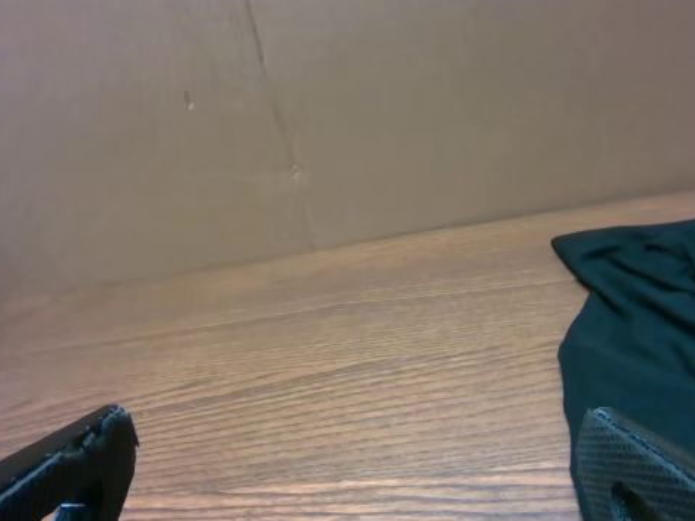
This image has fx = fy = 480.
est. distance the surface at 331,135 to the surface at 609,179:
35.3 cm
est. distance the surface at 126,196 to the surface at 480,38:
48.2 cm
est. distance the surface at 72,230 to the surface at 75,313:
11.8 cm
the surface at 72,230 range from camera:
66.7 cm
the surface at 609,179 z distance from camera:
58.8 cm
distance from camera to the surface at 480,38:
51.4 cm
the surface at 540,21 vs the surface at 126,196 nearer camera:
The surface at 540,21
